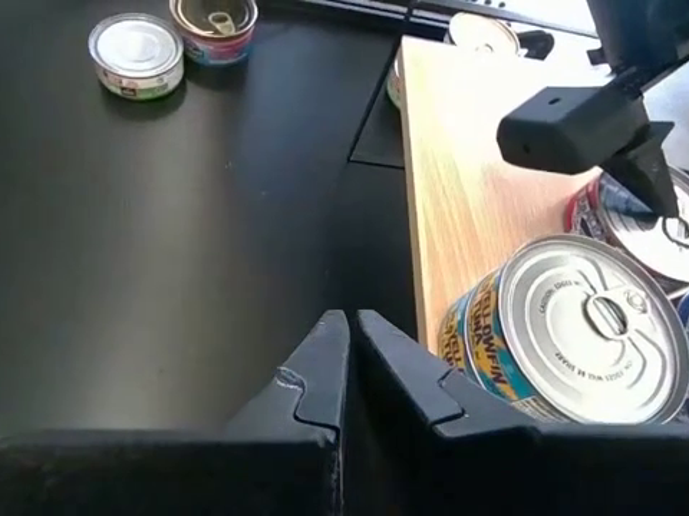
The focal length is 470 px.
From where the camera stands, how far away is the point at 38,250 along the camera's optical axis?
361 millimetres

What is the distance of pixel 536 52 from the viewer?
1.876 feet

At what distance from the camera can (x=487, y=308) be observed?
8.40 inches

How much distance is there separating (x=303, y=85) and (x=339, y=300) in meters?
0.256

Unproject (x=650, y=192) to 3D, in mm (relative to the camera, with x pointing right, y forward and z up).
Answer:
(172, 270, 37)

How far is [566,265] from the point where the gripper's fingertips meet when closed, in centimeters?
14.6

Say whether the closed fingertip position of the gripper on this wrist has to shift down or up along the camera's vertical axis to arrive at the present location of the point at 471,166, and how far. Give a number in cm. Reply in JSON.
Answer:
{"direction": "up", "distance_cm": 7.9}

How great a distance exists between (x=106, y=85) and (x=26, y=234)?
172 millimetres

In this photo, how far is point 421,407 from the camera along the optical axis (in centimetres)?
6.4

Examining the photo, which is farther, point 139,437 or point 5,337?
point 5,337

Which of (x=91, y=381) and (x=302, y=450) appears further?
(x=91, y=381)

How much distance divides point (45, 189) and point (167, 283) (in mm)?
139

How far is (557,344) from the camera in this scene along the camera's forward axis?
195 millimetres

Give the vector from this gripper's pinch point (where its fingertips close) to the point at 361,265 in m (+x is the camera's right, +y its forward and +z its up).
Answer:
(0.010, 0.315, 0.012)

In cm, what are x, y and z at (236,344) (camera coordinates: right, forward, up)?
(-8.7, 36.6, -6.9)

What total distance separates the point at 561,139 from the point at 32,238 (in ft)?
1.271

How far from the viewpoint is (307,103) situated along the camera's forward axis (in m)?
0.501

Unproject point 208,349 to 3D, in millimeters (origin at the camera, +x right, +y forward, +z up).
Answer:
(-107, 359, -72)

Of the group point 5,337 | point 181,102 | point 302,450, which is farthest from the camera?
point 181,102

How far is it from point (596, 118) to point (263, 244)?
0.888 ft

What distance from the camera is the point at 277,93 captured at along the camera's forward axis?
0.497 m

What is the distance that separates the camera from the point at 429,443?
62 mm

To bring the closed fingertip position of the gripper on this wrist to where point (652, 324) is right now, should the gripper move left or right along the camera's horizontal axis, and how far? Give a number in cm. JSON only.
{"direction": "right", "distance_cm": 13.0}

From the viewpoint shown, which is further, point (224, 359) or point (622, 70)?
point (224, 359)

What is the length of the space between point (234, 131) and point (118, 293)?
19.8cm

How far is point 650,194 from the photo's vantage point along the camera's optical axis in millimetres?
271

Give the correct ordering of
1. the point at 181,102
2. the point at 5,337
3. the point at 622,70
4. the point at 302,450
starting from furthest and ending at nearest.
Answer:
the point at 181,102 > the point at 5,337 > the point at 622,70 > the point at 302,450
